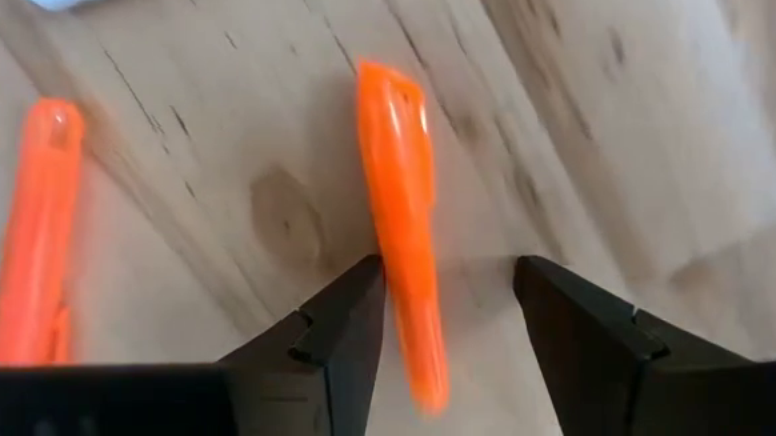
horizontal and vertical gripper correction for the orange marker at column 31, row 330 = Left by 0.10 metres, down by 0.01 metres
